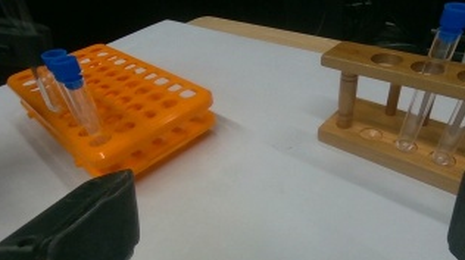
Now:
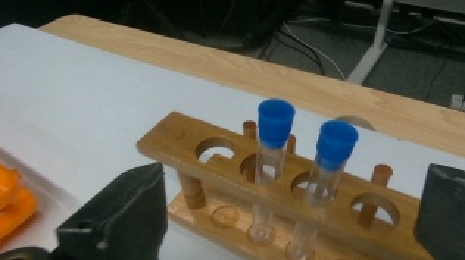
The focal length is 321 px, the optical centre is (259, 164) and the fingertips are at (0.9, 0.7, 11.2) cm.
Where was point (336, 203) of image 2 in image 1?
out of view
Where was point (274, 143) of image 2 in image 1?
[452, 34]
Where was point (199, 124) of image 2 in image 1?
[366, 47]
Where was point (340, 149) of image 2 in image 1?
out of view
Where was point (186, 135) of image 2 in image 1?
[359, 52]
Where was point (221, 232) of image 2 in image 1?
[370, 143]
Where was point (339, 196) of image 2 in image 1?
out of view
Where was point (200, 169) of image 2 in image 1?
[379, 68]
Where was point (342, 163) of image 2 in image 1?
out of view
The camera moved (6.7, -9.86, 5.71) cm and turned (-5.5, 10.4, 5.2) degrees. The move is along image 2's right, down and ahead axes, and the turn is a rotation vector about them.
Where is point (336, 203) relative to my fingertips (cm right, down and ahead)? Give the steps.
In image 1: out of view, so can't triangulate
Depth ≈ 15.4 cm
Right of the camera = (x - centre x) · depth / focal length = (336 - 259) · 15.4 / 321 = 3.7 cm
Down from the camera = (y - centre y) · depth / focal length = (203 - 164) · 15.4 / 321 = 1.9 cm
From the fingertips = (right, down, depth) - fingertips = (3.7, 1.9, 15.4) - (0.9, 0.7, 11.2) = (2.8, 1.2, 4.2) cm
Between the fingers? no
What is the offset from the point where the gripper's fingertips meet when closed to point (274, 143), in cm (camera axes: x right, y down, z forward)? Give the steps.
In image 1: (452, 34)
Lens distortion: small
With the camera's turn undone = (452, 34) rotated by (5.5, -10.4, -5.2) degrees = (373, -5)
Parallax in y = -5 - 143 = -148 px
Pixels from centre = -5 - 164 = -169 px
Depth = (focal length · move down - pixels from centre · move ahead) / parallax = (321 · (-9.86) - (-169) · 5.71) / (-148) = (-3165.06 - (-964.99)) / (-148) = -2200.07 / (-148) = 14.9 cm
Right of the camera = (x - centre x) · depth / focal length = (274 - 259) · 14.9 / 321 = 0.7 cm
Down from the camera = (y - centre y) · depth / focal length = (143 - 164) · 14.9 / 321 = -1.0 cm
From the fingertips = (right, down, depth) - fingertips = (0.7, -1.0, 14.9) - (0.9, 0.7, 11.2) = (-0.2, -1.7, 3.7) cm
Between the fingers? no
